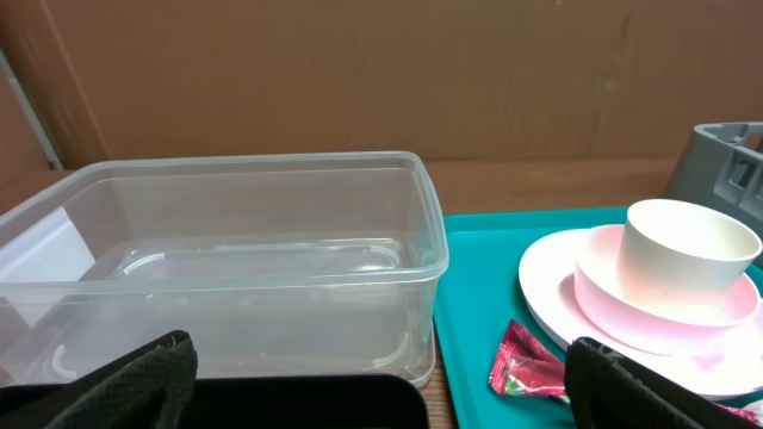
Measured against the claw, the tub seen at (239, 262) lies left.
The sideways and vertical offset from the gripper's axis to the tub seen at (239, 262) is 145 mm left and 143 mm down.
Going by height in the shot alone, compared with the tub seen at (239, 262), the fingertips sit lower.
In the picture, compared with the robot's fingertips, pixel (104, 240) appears higher.
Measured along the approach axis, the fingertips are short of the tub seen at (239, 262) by 259 mm.
